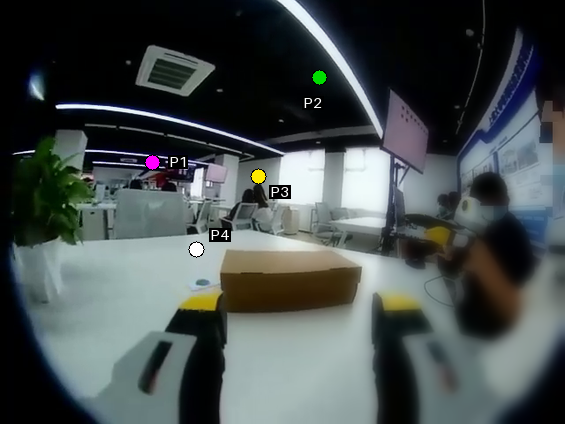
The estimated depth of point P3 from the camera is 620 cm.
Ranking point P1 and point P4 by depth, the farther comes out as point P1.
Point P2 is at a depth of 227 cm.
